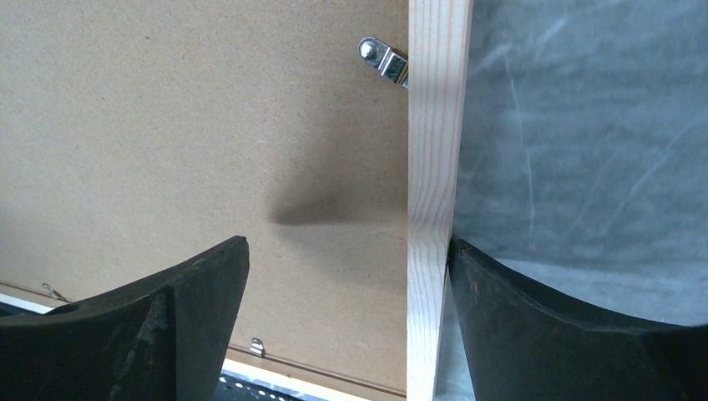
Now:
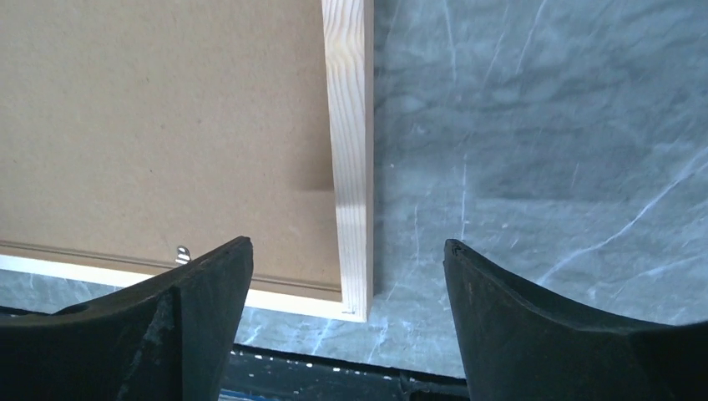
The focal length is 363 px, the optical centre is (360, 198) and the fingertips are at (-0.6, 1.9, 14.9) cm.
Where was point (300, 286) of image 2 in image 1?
[366, 385]
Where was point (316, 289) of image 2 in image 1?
[381, 391]
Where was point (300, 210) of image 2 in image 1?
[370, 332]
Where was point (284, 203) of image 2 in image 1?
[354, 324]
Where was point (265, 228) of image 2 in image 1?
[335, 339]
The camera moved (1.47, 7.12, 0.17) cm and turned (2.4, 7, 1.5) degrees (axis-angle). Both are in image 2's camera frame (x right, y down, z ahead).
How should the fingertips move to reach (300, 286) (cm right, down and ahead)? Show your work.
Same point in image 1: (366, 385)
Lens distortion: small
Without the rotation = (366, 385) rotated by (-2.4, -7, -1.5) degrees = (326, 406)
Shift in y = 406 - 286 = 120 px
Pixels from centre = 406 - 198 = 208 px
Depth = (focal length * move down - pixels from centre * move ahead) / shift = (363 * 7.12 - 208 * 0.17) / 120 = (2584.56 - 35.36) / 120 = 2549.2 / 120 = 21.2 cm
Right of the camera = (x - centre x) * depth / focal length = (300 - 360) * 21.2 / 363 = -3.5 cm
Down from the camera = (y - centre y) * depth / focal length = (286 - 198) * 21.2 / 363 = 5.1 cm
From the fingertips = (right, down, depth) - fingertips = (-3.5, 5.1, 21.2) - (-0.6, 1.9, 14.9) = (-2.9, 3.2, 6.3) cm
If I closed now, would that point be between the fingertips? no
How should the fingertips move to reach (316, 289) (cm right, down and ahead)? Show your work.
Same point in image 1: (381, 391)
Lens distortion: small
Without the rotation = (381, 391) rotated by (-2.4, -7, -1.5) degrees = (342, 411)
Shift in y = 411 - 289 = 122 px
Pixels from centre = 411 - 198 = 213 px
Depth = (focal length * move down - pixels from centre * move ahead) / shift = (363 * 7.12 - 213 * 0.17) / 122 = (2584.56 - 36.21) / 122 = 2548.35 / 122 = 20.9 cm
Right of the camera = (x - centre x) * depth / focal length = (316 - 360) * 20.9 / 363 = -2.5 cm
Down from the camera = (y - centre y) * depth / focal length = (289 - 198) * 20.9 / 363 = 5.2 cm
From the fingertips = (right, down, depth) - fingertips = (-2.5, 5.2, 20.9) - (-0.6, 1.9, 14.9) = (-1.9, 3.3, 6.0) cm
If I closed now, would that point be between the fingertips? no
